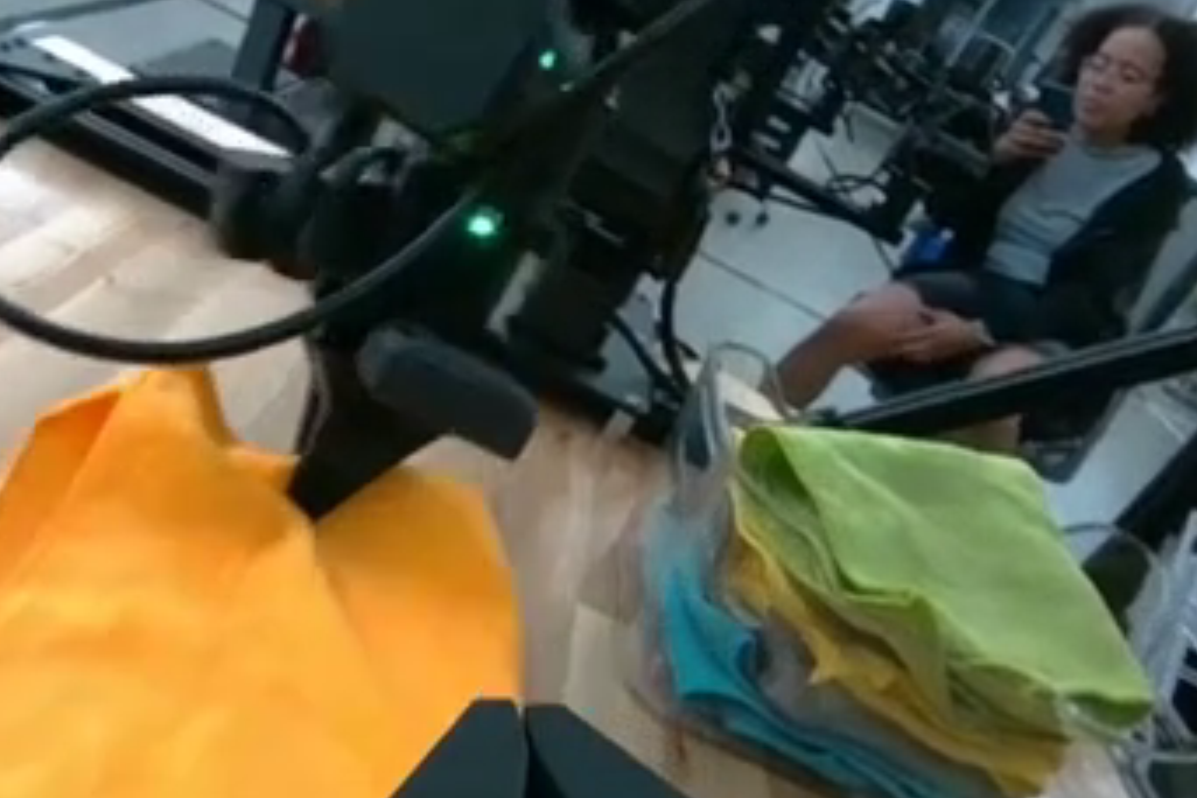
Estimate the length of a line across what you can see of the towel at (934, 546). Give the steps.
Physical size ≈ 17.5 cm
Endpoints: (802, 428), (1136, 727)
Size in the image = √((1136 - 802)² + (727 - 428)²) = 448 px
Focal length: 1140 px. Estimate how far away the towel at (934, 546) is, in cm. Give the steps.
Depth = focal length × physical size / size in the image = 1140 × 17.5 / 448 = 44.5 cm
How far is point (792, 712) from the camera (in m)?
0.440
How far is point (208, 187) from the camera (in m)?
0.652
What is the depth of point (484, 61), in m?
0.330
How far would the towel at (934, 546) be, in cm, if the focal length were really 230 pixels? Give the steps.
Depth = focal length × physical size / size in the image = 230 × 17.5 / 448 = 9.0 cm
